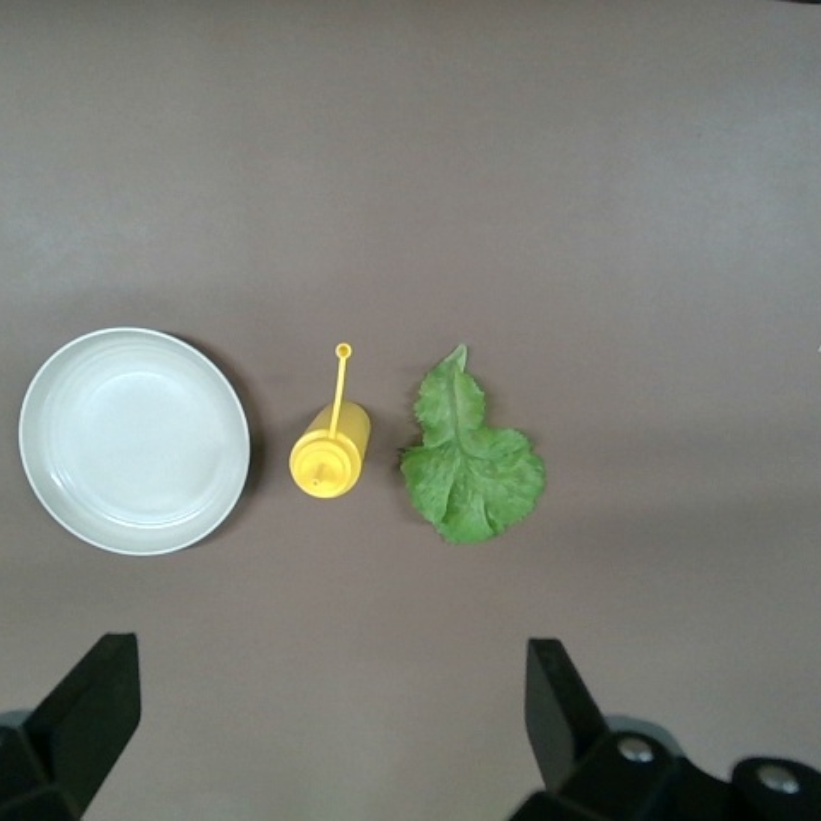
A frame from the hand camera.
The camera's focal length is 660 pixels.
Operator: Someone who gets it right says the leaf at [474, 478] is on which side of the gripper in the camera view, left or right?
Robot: Right.
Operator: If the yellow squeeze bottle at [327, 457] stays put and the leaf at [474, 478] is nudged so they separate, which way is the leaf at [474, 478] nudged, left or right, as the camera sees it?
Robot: Right.
